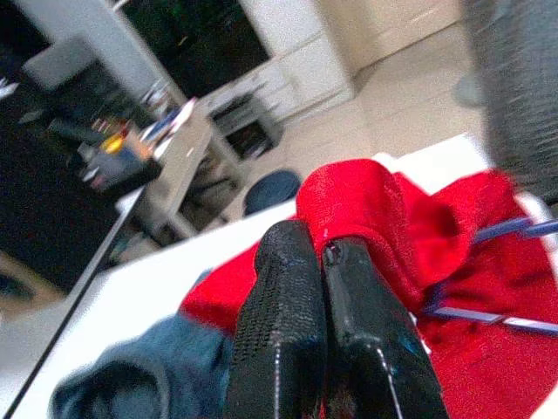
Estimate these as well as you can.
Compare the depth of pixel (x=529, y=33) and the red cloth @ (x=384, y=210). Which is farther? Tell me briefly. If something is missing from the image, reply None.
=> I think pixel (x=529, y=33).
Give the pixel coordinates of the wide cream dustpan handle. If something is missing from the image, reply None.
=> None
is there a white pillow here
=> no
